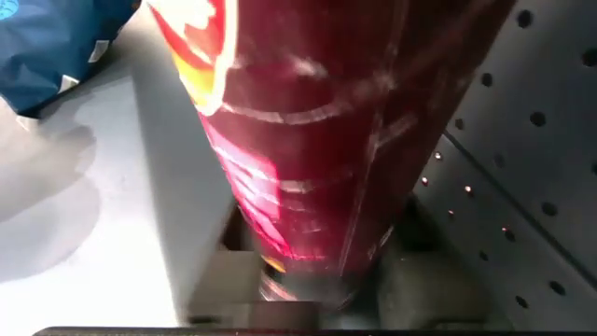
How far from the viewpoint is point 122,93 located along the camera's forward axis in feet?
0.898

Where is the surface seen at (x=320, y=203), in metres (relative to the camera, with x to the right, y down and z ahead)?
(0.004, 0.007, 0.060)

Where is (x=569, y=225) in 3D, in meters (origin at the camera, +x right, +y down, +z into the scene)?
(0.105, 0.023, 0.117)

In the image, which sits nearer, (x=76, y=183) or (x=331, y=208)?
(x=331, y=208)

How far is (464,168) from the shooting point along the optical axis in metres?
0.156

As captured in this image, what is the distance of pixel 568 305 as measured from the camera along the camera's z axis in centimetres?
12.5

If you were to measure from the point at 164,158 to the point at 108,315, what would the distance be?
0.110 meters

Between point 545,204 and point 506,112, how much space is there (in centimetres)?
4.0

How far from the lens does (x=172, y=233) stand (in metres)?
0.197

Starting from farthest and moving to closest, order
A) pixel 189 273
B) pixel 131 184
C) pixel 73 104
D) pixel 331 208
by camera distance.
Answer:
pixel 73 104
pixel 131 184
pixel 189 273
pixel 331 208

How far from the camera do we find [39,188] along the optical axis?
0.215 m

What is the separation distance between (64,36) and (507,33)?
11.66 inches

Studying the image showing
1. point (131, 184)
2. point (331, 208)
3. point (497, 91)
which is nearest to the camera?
point (331, 208)

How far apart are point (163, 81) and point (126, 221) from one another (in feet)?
0.469

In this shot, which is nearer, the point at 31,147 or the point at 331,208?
the point at 331,208

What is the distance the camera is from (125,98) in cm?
27.0

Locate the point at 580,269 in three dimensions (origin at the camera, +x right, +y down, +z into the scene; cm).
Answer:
(11.0, 4.0, 11.9)

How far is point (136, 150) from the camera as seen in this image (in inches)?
9.30

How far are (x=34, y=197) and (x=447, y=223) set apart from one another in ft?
0.891

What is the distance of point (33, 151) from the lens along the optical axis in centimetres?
23.4

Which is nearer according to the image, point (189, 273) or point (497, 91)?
point (497, 91)

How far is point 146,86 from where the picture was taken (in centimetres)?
28.0

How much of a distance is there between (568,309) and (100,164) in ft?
0.938
